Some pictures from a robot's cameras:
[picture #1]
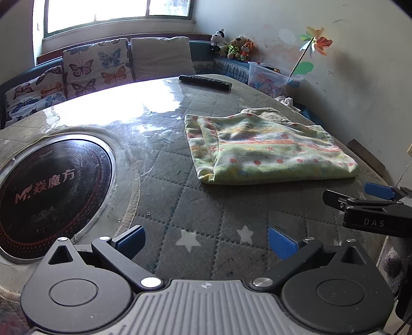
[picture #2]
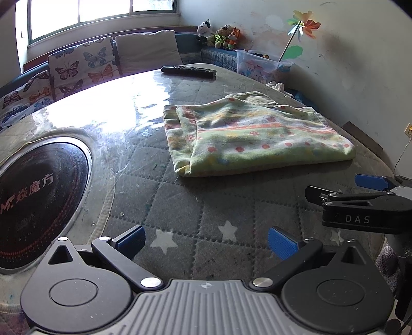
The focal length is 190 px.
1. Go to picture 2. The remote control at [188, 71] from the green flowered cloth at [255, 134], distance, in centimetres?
~38 cm.
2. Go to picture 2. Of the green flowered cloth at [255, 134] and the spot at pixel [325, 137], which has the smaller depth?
The green flowered cloth at [255, 134].
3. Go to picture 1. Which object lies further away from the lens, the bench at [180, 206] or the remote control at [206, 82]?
The remote control.
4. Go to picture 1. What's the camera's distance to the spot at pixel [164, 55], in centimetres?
~150 cm.
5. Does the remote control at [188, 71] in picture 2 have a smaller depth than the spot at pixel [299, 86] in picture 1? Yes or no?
Yes.
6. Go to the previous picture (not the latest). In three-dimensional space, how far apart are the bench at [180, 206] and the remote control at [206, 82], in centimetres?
~46 cm.
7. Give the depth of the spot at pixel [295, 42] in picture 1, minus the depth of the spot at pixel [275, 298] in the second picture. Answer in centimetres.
118 cm.
